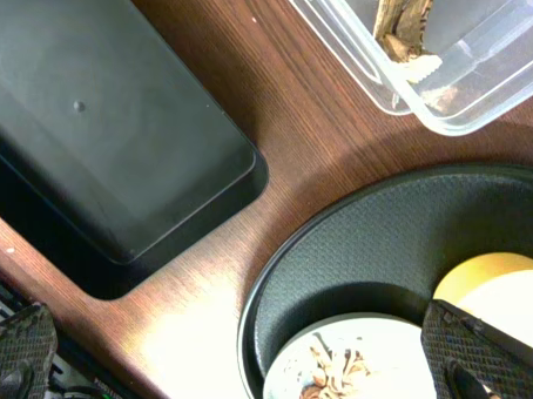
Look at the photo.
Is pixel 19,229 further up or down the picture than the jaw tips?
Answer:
up
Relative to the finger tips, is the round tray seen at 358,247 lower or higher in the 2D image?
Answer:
higher
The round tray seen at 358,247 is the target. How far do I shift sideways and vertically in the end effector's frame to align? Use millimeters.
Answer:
right by 101 and down by 117
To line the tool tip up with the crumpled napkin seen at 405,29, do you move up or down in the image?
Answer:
up
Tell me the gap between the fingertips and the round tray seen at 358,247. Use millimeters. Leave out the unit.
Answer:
254
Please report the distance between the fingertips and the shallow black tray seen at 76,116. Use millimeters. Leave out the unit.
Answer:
259
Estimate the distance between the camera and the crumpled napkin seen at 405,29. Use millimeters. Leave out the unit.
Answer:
243
